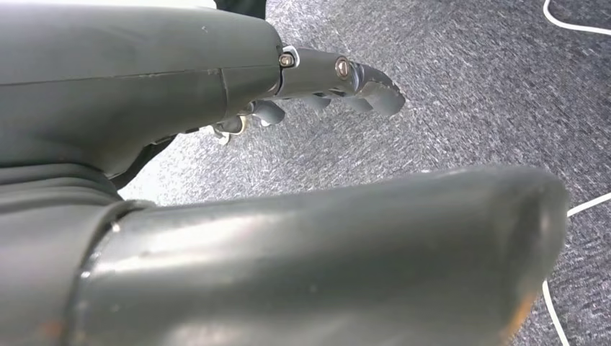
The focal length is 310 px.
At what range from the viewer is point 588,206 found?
27.2 cm

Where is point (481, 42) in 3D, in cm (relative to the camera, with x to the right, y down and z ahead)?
(18.7, -13.6, 32.9)

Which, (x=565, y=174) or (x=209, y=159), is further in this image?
(x=209, y=159)

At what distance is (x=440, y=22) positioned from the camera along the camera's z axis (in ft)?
1.15

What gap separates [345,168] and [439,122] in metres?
0.12

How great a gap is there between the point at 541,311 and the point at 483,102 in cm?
20.3

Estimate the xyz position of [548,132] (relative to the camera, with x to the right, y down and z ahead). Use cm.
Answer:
(23.3, -3.7, 29.5)

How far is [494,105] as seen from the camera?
319mm

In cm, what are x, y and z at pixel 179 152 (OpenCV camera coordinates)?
(-21.1, -3.0, 51.7)

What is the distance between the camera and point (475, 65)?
0.33 metres

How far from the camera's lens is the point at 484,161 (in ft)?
1.04

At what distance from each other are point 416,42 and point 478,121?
11.7cm

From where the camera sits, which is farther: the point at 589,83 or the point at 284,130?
the point at 284,130

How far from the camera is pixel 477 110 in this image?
1.071 feet

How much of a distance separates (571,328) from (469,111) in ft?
0.70

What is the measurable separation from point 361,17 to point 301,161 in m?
0.20

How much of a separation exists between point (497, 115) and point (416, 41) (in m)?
0.12

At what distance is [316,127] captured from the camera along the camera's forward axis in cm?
41.0

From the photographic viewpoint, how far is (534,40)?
30.7 centimetres

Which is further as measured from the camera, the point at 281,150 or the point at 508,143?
the point at 281,150

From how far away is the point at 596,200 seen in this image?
0.27 metres
